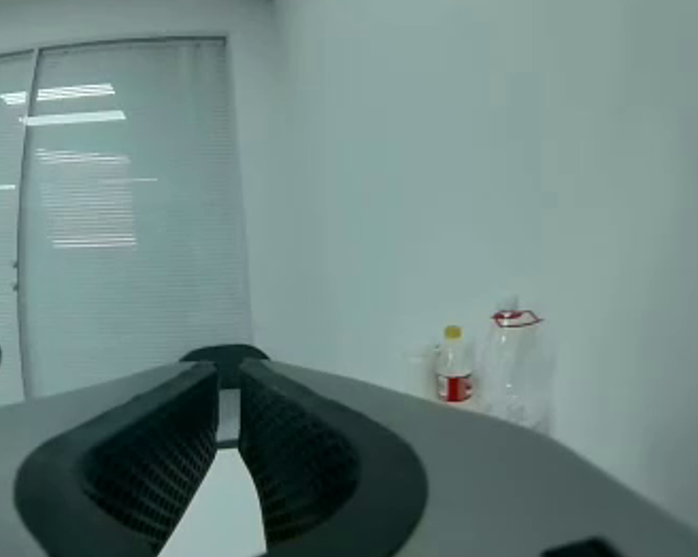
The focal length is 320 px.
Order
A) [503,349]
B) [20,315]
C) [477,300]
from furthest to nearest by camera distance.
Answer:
[20,315] > [477,300] > [503,349]

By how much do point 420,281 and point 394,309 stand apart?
0.443 feet

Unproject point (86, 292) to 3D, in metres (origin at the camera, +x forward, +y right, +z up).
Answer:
(1.136, -1.144, -0.121)

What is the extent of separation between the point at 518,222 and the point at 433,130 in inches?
10.03

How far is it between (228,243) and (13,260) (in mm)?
1068

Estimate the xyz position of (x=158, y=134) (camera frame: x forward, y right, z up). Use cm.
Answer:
(123.6, -88.4, 67.6)

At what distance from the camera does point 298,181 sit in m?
1.433

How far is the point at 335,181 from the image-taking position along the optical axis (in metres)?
1.077

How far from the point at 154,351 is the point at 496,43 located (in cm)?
156.1

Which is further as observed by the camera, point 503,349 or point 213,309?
point 213,309

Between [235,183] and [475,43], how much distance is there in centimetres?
121.9

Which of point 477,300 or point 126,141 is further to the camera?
point 126,141

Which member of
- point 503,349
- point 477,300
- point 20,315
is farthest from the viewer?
point 20,315

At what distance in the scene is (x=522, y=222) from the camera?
48.3 cm

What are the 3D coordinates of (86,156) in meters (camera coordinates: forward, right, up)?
(1.087, -1.210, 0.543)

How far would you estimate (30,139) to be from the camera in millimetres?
945

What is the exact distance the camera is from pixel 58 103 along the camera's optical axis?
0.990 metres

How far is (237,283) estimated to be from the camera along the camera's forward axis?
4.695ft

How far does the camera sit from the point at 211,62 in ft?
4.360

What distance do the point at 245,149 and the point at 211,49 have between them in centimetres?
64.2

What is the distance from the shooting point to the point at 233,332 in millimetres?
1431

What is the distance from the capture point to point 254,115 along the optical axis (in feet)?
4.648

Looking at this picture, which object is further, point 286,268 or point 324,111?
point 286,268
